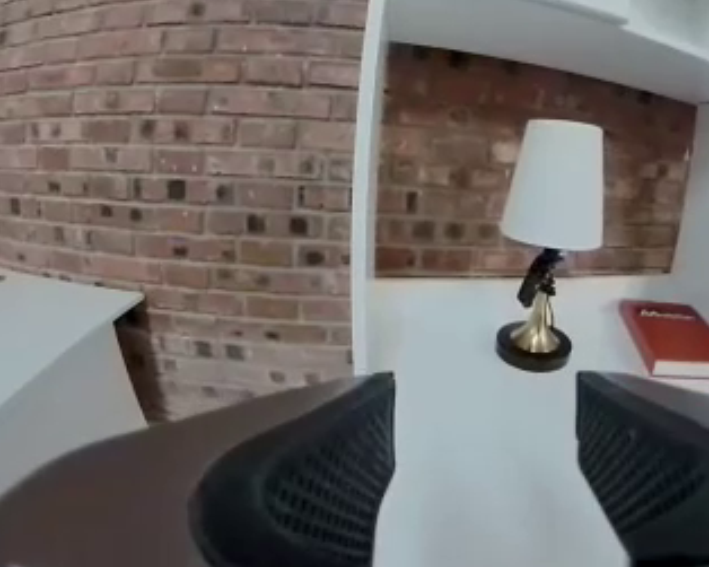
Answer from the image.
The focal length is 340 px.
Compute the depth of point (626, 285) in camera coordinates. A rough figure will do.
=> 0.60 m.
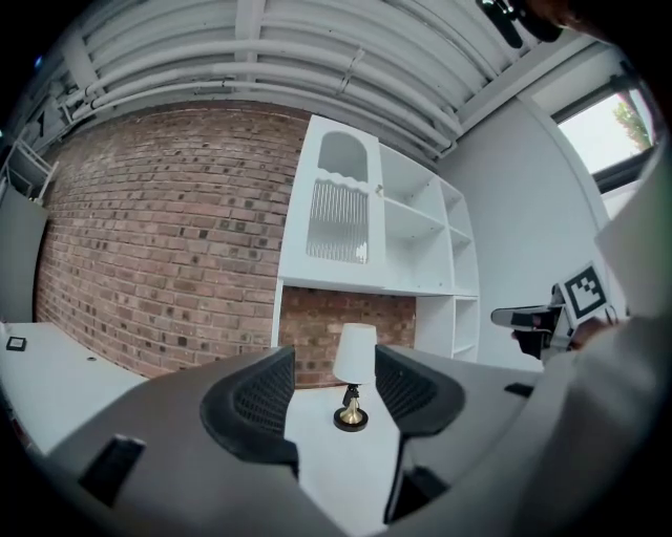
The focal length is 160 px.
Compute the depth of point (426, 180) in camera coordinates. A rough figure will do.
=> 0.77 m.
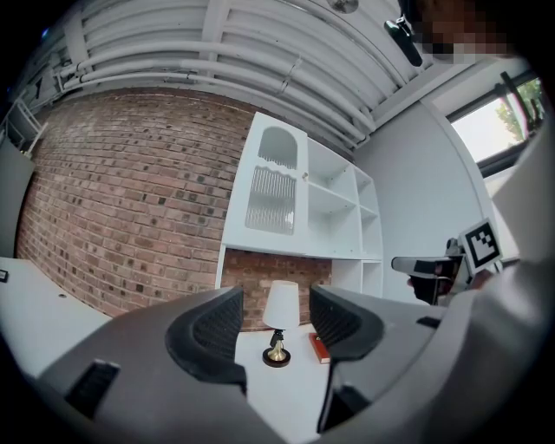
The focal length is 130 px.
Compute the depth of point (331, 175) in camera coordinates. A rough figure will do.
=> 0.96 m.
